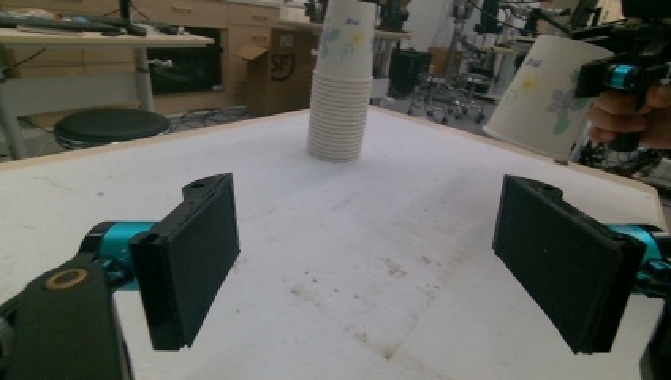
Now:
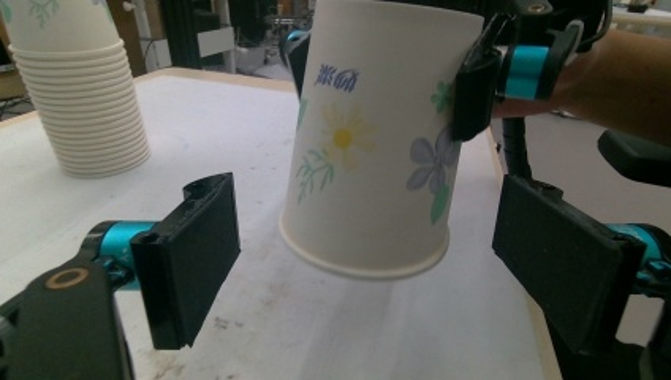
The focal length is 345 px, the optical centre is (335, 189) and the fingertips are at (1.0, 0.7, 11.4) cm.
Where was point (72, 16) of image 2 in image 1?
[357, 59]
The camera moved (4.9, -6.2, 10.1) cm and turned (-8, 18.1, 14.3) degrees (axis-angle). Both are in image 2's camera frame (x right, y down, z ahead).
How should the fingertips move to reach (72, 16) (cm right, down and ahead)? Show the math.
In image 1: (357, 59)
Lens distortion: small
Without the rotation = (357, 59) rotated by (8, -18.1, -14.3) degrees = (201, 6)
Shift in x = 201 − 72 = 129 px
Pixels from centre = 201 − 335 = -134 px
Depth = (focal length × move right − pixels from centre × move ahead) / shift = (345 × 4.9 − (-134) × 10.1) / 129 = (1690.5 − (-1353.4)) / 129 = 3043.9 / 129 = 23.6 cm
Right of the camera ≈ -18.3 cm
Down from the camera ≈ -12.0 cm
Offset = (right, down, depth) − fingertips = (-18.3, -12.0, 23.6) − (1.0, 0.7, 11.4) = (-19.3, -12.7, 12.2) cm
Would closing now pinch that exact spot? no
